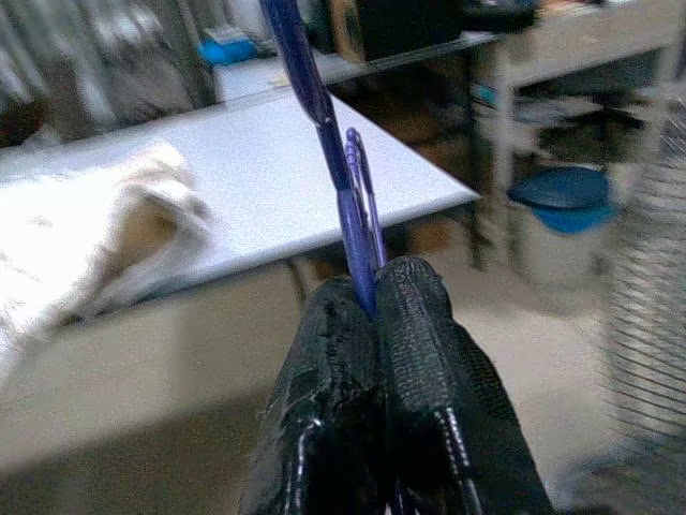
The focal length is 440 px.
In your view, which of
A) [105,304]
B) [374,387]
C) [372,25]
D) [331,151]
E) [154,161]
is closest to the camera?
[374,387]

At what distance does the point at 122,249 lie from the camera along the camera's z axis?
0.336m

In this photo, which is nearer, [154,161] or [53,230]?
[53,230]

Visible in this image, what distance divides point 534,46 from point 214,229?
98.2 centimetres

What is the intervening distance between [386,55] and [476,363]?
105.7cm

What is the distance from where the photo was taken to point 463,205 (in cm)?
39.7

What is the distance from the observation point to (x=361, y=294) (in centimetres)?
8.4

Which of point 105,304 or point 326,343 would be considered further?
point 105,304

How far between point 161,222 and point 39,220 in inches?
6.89

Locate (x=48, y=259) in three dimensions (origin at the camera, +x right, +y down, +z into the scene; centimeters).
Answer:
(-25.1, 0.4, 37.0)

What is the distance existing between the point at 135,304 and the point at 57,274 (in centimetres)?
7.2

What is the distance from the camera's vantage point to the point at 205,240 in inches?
14.83

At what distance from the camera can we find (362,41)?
973 millimetres

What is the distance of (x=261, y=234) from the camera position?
0.417 m

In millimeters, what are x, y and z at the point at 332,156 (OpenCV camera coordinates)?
(-2, -21, 93)

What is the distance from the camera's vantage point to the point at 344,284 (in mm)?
87

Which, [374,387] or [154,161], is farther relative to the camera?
[154,161]

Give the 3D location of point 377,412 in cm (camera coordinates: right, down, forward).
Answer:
(0.5, 2.2, 6.1)

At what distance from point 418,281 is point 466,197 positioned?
350 millimetres

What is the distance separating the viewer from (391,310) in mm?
74

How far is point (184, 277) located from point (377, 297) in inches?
12.38

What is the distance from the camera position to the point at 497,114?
1.140 metres

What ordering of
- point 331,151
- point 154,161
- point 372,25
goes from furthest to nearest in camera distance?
point 372,25 > point 154,161 > point 331,151
